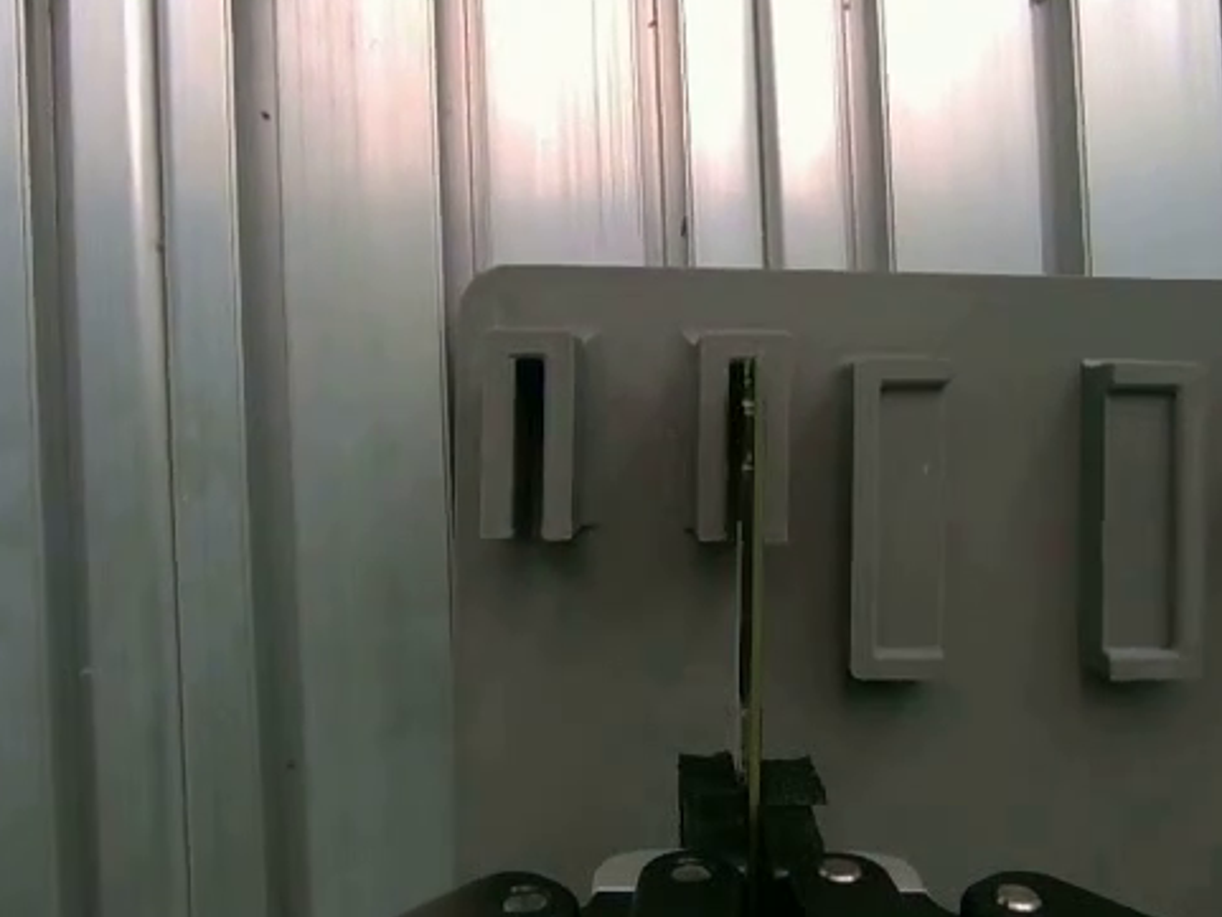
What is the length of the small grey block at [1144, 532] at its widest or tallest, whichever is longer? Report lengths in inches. Around 2.3 in long.
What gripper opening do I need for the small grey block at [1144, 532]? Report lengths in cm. About 2.1 cm, judging by the image.
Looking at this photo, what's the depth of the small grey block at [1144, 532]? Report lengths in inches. Around 7.3 in.
